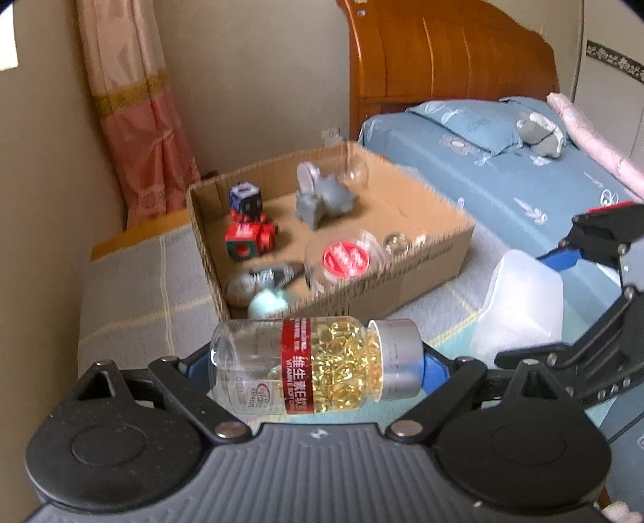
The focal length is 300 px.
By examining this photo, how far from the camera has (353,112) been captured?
110.6 centimetres

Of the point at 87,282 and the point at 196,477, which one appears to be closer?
the point at 196,477

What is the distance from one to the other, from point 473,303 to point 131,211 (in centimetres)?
88.2

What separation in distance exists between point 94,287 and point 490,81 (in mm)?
1767

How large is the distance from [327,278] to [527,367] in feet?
0.644

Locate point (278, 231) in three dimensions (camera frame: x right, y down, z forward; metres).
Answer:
(-0.050, -0.048, 0.371)

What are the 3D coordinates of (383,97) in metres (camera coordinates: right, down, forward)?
(0.258, -0.683, 1.029)

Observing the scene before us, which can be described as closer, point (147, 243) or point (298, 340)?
point (298, 340)

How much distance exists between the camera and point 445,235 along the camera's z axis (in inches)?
9.94

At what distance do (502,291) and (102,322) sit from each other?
1.315ft

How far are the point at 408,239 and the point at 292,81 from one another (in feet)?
3.377

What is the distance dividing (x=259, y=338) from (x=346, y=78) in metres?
1.325

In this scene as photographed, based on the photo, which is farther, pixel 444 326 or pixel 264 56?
pixel 264 56

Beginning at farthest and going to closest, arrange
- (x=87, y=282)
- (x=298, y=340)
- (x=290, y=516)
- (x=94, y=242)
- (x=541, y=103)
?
(x=541, y=103) → (x=94, y=242) → (x=87, y=282) → (x=298, y=340) → (x=290, y=516)

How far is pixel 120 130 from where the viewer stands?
0.617 metres

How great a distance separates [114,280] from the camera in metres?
0.335

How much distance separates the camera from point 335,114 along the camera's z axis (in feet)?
3.985

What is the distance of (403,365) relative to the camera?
4.32 inches

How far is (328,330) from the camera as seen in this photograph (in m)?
0.117

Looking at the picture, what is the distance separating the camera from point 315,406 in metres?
0.111

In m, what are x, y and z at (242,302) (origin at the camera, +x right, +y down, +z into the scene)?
(-0.072, 0.031, 0.279)

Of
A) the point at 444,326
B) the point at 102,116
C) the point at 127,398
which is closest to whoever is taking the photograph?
the point at 127,398

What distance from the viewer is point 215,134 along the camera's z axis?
1053mm
